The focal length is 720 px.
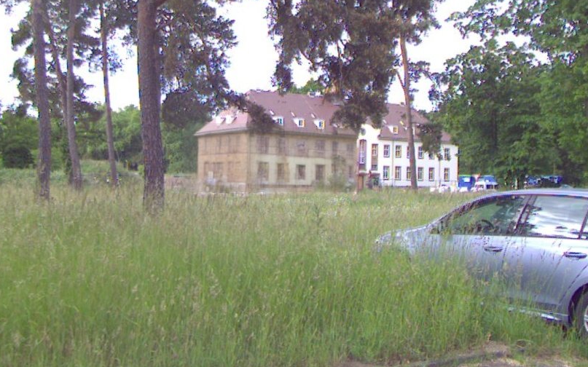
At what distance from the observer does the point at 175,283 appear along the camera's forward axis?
500 centimetres

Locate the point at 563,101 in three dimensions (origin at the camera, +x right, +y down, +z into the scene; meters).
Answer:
(19.55, -5.75, 54.86)

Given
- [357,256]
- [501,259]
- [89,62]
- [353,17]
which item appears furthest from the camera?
[89,62]

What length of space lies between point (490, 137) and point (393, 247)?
78.7 m

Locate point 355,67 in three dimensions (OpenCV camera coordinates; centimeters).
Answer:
(98, -184, 1196)

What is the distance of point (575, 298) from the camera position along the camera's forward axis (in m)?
6.99

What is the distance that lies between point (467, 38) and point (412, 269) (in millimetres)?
77667

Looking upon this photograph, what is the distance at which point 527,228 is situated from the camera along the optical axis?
7593 millimetres

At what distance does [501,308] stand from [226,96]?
8335mm

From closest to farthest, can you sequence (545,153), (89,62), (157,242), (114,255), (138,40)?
(114,255)
(157,242)
(138,40)
(89,62)
(545,153)

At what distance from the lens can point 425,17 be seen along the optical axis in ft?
31.2

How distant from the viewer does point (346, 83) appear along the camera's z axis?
11.8 metres

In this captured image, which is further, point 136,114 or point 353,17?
point 136,114

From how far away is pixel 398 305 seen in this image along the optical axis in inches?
243

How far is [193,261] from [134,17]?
10.3 m

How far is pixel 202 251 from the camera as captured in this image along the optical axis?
223 inches

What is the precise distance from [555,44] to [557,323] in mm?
48809

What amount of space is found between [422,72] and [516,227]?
5879cm

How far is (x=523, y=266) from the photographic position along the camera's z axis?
6739 mm

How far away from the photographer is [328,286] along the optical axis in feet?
19.8

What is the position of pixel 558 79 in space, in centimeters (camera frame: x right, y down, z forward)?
(1958, -749, 5600)

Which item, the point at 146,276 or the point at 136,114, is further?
the point at 136,114

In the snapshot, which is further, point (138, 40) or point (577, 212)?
point (138, 40)
